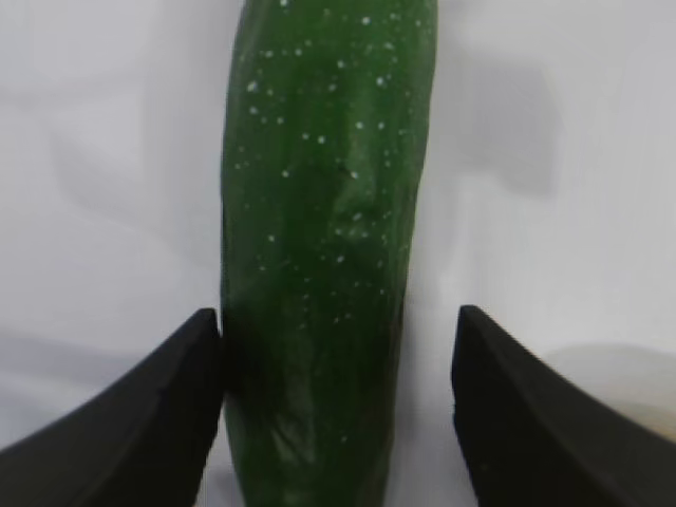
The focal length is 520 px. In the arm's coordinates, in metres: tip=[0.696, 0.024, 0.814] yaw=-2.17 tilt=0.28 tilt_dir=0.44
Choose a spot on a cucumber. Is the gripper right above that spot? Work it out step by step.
Cucumber: pixel (322, 243)
Spot straight below the gripper: (335, 343)
Error right in the image: about 0.000 m
Error up in the image: about 0.028 m
Image right, in the arm's axes = (cos(yaw), sin(yaw)) = (cos(-2.17), sin(-2.17)) = (-0.564, -0.826)
Image up, in the arm's axes = (-sin(yaw), cos(yaw)) = (0.826, -0.564)
Move = error right * image right + error up * image up = 0.000 * (-0.564, -0.826) + 0.028 * (0.826, -0.564) = (0.023, -0.016) m
New position = tip + move = (0.696, 0.024) + (0.023, -0.016) = (0.719, 0.008) m
Length of the move = sqrt(0.023^2 + (-0.016)^2) = 0.028 m
Lined up (within 0.02 m)? 0.028 >= 0.02, so no
